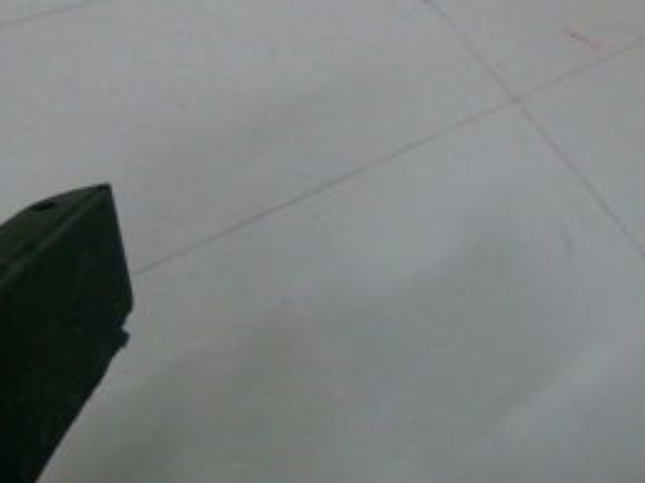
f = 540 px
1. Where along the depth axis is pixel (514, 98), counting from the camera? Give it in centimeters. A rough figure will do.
About 17 cm from the camera.
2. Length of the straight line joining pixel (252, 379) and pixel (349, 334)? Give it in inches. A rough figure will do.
Estimated: 1 in.
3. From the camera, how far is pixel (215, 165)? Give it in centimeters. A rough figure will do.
The camera is 15 cm from pixel (215, 165).
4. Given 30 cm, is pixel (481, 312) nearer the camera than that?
Yes.
